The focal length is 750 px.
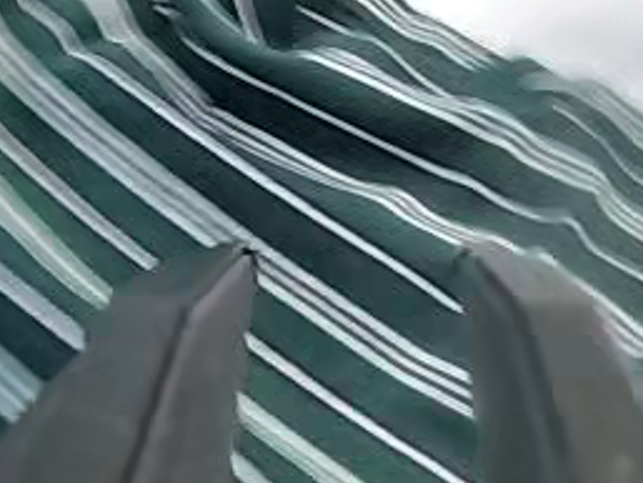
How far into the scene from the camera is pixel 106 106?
8.68 inches

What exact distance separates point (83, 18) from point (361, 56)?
0.09 metres

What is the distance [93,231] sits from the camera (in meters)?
0.20

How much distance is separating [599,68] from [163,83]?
14.0 centimetres

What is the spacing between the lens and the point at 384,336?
0.607 feet

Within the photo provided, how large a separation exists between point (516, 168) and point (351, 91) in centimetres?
5.3

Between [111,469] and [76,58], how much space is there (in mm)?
194

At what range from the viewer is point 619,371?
6.7cm

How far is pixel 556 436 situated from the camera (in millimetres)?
62

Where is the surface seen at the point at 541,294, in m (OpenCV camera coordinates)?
(0.022, 0.005, 0.076)

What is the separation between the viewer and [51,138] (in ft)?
0.70

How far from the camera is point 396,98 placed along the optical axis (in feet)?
0.73

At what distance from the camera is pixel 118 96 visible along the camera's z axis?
22.2 centimetres

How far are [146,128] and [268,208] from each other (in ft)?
0.15

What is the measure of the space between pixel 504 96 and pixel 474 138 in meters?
0.02

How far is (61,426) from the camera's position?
64 millimetres

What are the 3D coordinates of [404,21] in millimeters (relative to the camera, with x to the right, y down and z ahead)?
(28, -74, 249)

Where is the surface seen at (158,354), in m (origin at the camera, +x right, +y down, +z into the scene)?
(-0.015, 0.010, 0.070)
